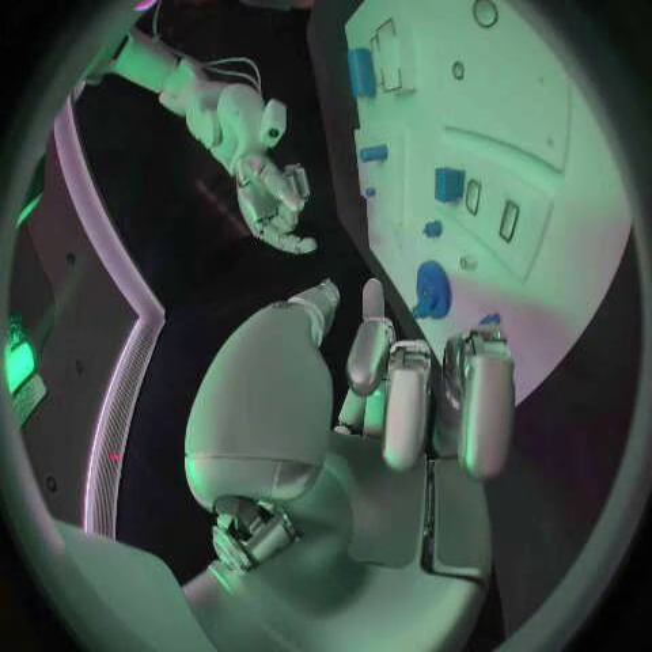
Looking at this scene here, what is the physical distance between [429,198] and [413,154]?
0.047m

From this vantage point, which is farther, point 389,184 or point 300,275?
point 300,275

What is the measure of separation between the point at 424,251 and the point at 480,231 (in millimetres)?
102

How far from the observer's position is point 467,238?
0.441ft

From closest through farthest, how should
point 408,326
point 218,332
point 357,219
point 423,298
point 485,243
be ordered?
point 485,243 < point 423,298 < point 408,326 < point 357,219 < point 218,332

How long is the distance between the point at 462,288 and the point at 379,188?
18.8cm

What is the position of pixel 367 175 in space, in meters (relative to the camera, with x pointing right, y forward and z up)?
(0.068, 0.280, 0.218)

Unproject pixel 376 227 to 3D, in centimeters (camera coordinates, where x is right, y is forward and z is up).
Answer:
(9.7, 34.8, 16.6)

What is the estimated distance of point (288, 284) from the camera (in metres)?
0.922

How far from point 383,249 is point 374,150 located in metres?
0.178

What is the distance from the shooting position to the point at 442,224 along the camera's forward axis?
0.538 feet

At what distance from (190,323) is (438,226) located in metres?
1.352

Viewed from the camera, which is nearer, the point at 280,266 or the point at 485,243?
the point at 485,243

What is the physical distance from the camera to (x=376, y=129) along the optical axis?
0.202 m

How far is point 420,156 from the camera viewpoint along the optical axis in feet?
0.495

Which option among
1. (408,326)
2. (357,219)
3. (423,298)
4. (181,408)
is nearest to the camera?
(423,298)

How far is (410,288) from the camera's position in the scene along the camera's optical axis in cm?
28.5

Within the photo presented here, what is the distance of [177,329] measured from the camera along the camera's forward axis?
41.07 inches

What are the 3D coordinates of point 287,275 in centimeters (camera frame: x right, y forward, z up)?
(-23.2, 97.2, 23.3)

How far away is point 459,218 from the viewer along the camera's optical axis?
0.131 m

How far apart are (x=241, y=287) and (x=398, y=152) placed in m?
1.069

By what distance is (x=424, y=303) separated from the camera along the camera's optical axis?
0.692 feet

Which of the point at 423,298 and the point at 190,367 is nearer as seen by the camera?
the point at 423,298
